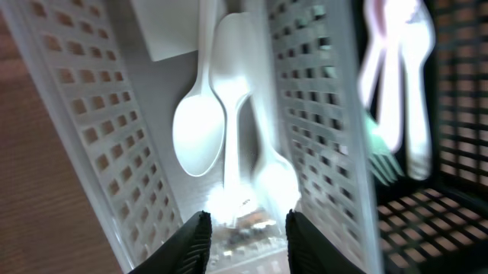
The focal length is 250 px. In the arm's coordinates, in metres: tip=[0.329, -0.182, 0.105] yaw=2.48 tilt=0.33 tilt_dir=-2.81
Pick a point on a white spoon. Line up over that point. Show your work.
White spoon: pixel (229, 79)
Spot straight below the gripper: (220, 158)
Error right in the image ≈ 0.007 m
Error up in the image ≈ 0.060 m
Image right, in the arm's axes = (cos(yaw), sin(yaw)) = (cos(2.48), sin(2.48)) = (-0.789, 0.614)
Image up, in the arm's axes = (-sin(yaw), cos(yaw)) = (-0.614, -0.789)
Move = error right × image right + error up × image up = 0.007 × (-0.789, 0.614) + 0.060 × (-0.614, -0.789) = (-0.042, -0.043) m
Target = tip + move = (0.329, -0.182) + (-0.042, -0.043) = (0.287, -0.225) m
Length of the move = √((-0.042)² + (-0.043)²) = 0.060 m
Lined up already (within 0.02 m)? 0.060 ≥ 0.02, so no
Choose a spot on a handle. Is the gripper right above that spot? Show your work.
Handle: pixel (419, 145)
Spot straight below the gripper: (220, 158)
Error right in the image ≈ 0.173 m
Error up in the image ≈ 0.008 m
Image right, in the arm's axes = (cos(yaw), sin(yaw)) = (cos(2.48), sin(2.48)) = (-0.789, 0.614)
Image up, in the arm's axes = (-sin(yaw), cos(yaw)) = (-0.614, -0.789)
Move = error right × image right + error up × image up = 0.173 × (-0.789, 0.614) + 0.008 × (-0.614, -0.789) = (-0.141, 0.100) m
Target = tip + move = (0.329, -0.182) + (-0.141, 0.100) = (0.188, -0.082) m
Length of the move = √((-0.141)² + 0.100²) = 0.173 m
Lined up (within 0.02 m)? 0.173 ≥ 0.02, so no
